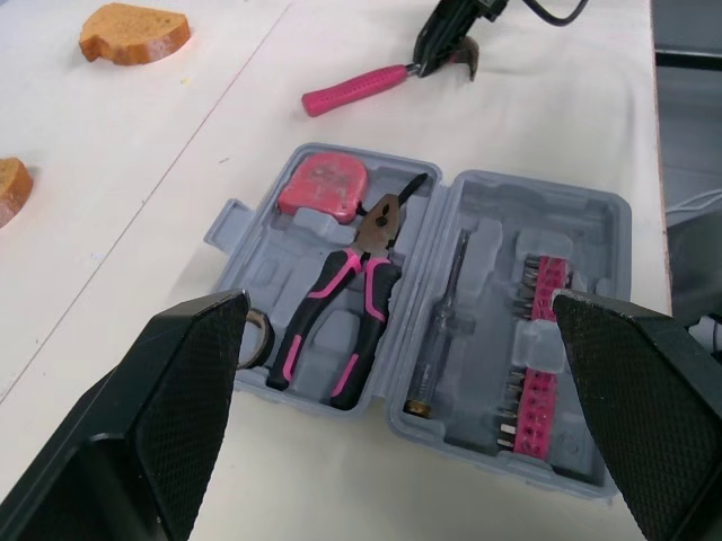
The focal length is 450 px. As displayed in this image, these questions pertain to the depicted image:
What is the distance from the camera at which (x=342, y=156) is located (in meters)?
0.345

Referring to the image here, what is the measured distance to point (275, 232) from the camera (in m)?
0.320

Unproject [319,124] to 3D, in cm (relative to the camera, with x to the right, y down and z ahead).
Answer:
(-3.9, -13.1, 40.2)

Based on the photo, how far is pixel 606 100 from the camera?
1.296ft

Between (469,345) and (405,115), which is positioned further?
(405,115)

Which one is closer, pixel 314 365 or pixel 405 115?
pixel 314 365

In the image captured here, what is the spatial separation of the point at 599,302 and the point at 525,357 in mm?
177

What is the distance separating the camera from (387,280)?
0.286 meters

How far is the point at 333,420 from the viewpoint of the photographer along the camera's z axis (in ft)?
0.835

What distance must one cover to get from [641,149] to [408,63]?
226 mm

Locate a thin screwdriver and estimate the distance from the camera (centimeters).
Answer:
[442,321], 27.3 centimeters

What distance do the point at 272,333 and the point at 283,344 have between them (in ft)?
0.054

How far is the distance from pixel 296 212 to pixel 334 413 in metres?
0.152

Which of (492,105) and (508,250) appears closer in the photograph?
(508,250)

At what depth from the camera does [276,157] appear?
0.383m

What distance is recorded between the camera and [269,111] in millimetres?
420

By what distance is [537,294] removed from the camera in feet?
0.902

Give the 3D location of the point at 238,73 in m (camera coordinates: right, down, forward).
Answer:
(-0.129, -0.203, 0.458)
